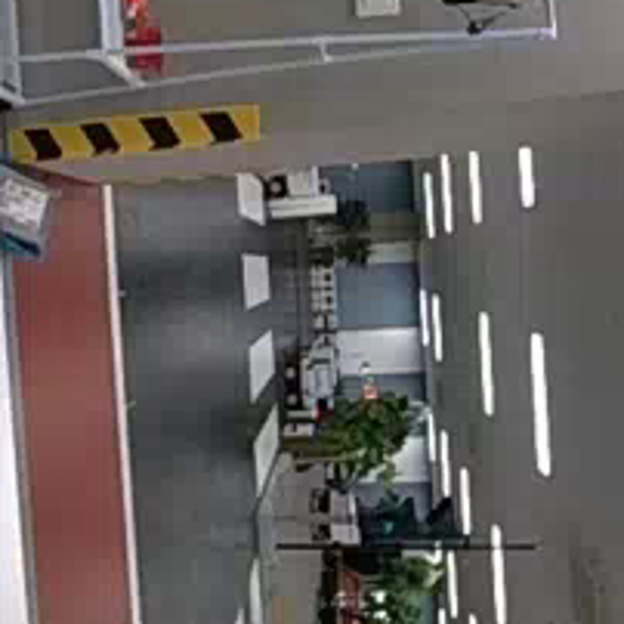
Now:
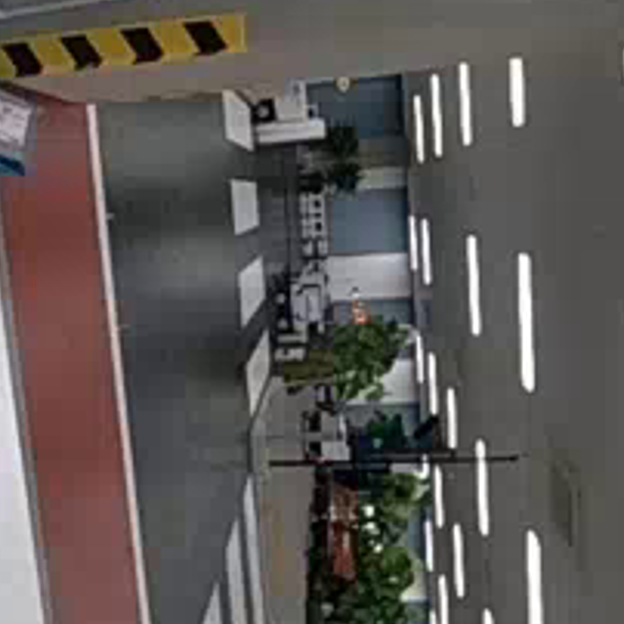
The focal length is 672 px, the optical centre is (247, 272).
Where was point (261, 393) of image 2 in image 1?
[269, 471]
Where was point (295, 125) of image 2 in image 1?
[306, 200]
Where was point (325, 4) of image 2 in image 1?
[338, 98]
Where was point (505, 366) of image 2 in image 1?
[519, 449]
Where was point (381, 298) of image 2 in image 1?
[392, 373]
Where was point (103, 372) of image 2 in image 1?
[109, 451]
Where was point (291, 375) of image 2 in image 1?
[300, 452]
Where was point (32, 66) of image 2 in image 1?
[52, 150]
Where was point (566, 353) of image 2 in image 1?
[583, 438]
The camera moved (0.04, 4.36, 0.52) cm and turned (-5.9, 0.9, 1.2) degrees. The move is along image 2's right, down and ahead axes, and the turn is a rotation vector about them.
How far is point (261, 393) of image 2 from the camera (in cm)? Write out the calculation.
Same point in image 1: (269, 471)
Lens distortion: small
With the camera's turn undone = (269, 471) rotated by (5.9, -0.9, -1.2) degrees = (261, 397)
Parallax in y = 397 - 393 = 4 px, too small to triangulate
Estimated depth ~ 738.4 cm
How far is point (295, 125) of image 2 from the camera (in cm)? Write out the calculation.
Same point in image 1: (306, 200)
Lens distortion: small
With the camera's turn undone = (306, 200) rotated by (5.9, -0.9, -1.2) degrees = (294, 128)
Parallax in y = 128 - 125 = 3 px, too small to triangulate
Estimated depth ~ 883.8 cm
